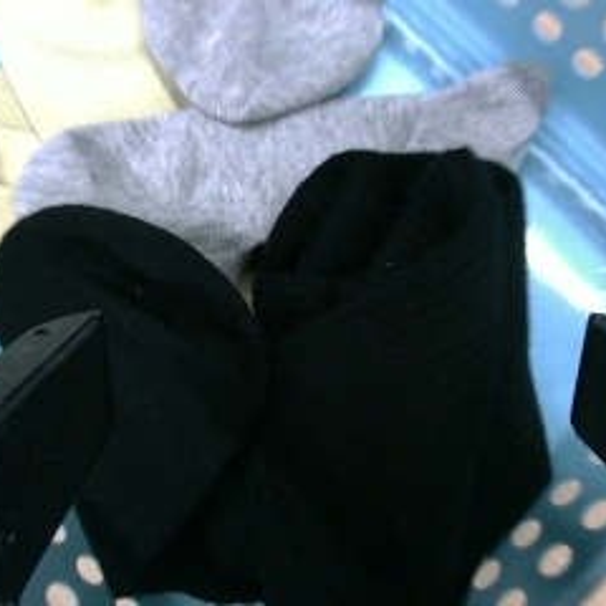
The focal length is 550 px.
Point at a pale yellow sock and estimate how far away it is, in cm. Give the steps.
Position in the image: (77, 61)
Endpoints: (7, 70), (145, 41)
Size in pixels = sqrt((145 - 7)^2 + (70 - 41)^2) = 141 px
True size: about 4.4 cm
Distance from the camera = focal length * true size / size in pixels = 550 * 4.4 / 141 = 17.2 cm
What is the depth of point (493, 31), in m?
0.163
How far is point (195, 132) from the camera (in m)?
0.156
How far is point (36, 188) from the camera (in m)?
0.138
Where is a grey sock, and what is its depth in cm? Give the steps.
Position in the image: (256, 56)
Endpoints: (160, 61), (369, 61)
Size in pixels = 369 - 160 = 209 px
True size: about 6.2 cm
Distance from the camera = focal length * true size / size in pixels = 550 * 6.2 / 209 = 16.3 cm
